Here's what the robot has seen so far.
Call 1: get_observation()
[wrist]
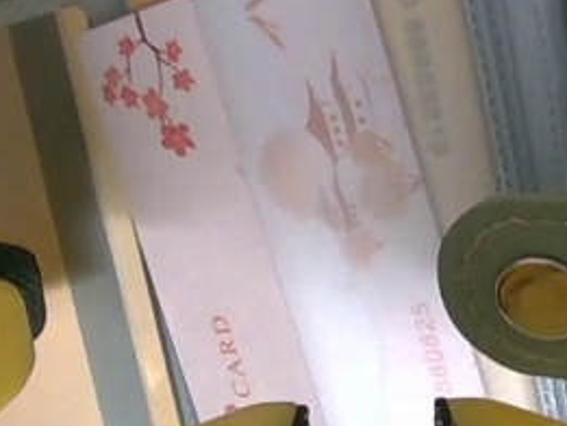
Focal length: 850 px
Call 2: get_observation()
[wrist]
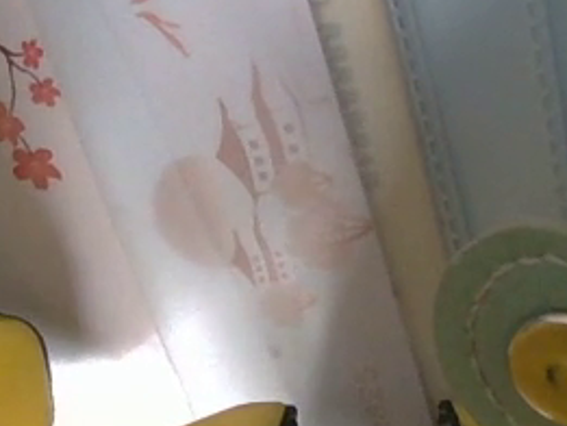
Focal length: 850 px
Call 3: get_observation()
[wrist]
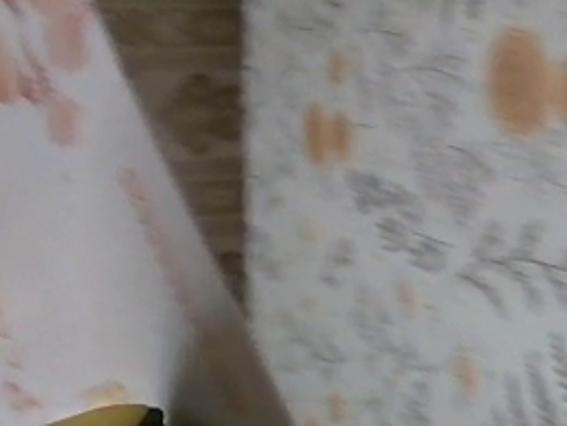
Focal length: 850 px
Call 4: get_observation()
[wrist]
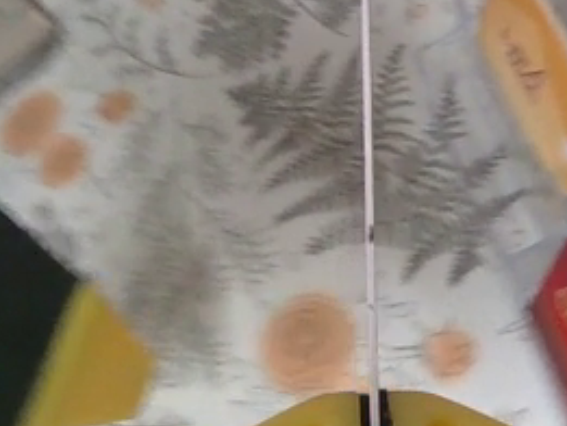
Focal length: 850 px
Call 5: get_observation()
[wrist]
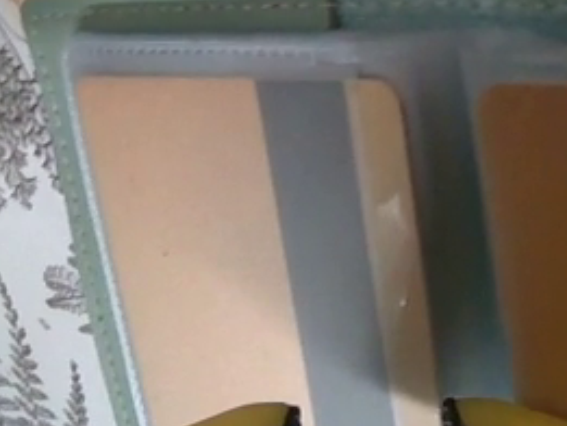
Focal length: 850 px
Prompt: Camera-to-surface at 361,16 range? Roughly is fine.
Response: From the look of it, the surface at 361,16 is 9 cm from the camera.

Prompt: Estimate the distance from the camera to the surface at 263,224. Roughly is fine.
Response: From the look of it, the surface at 263,224 is 10 cm from the camera.

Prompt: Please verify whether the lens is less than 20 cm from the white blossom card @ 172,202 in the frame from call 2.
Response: Yes.

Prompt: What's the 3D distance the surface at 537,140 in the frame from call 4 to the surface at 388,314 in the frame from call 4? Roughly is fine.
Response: The distance separating the surface at 537,140 in the frame from call 4 and the surface at 388,314 in the frame from call 4 is roughly 9 cm.

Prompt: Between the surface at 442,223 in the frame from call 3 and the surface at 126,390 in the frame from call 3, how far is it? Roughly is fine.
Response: A string stretched from the surface at 126,390 in the frame from call 3 to the surface at 442,223 in the frame from call 3 would measure 28 cm.

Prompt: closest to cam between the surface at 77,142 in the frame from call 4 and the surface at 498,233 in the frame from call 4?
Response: When the surface at 77,142 in the frame from call 4 and the surface at 498,233 in the frame from call 4 are compared by distance to the camera, the closer is the surface at 498,233 in the frame from call 4.

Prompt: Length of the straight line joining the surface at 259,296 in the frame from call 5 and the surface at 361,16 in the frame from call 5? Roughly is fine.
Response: Taking depth into account, the surface at 259,296 in the frame from call 5 and the surface at 361,16 in the frame from call 5 are 4 cm apart.

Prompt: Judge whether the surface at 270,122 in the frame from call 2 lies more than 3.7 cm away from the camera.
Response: Yes.

